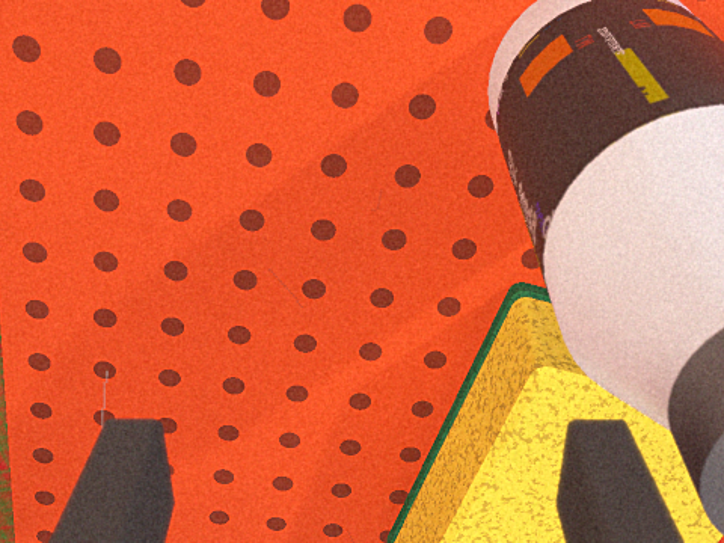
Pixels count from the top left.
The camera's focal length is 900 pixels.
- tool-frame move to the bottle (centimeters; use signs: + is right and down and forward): 4.1, -0.8, 3.4
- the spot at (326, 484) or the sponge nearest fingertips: sponge
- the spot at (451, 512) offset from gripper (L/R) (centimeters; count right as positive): 2.4
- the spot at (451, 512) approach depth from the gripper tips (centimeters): 9.9
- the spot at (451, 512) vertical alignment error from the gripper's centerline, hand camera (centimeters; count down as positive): 10.9
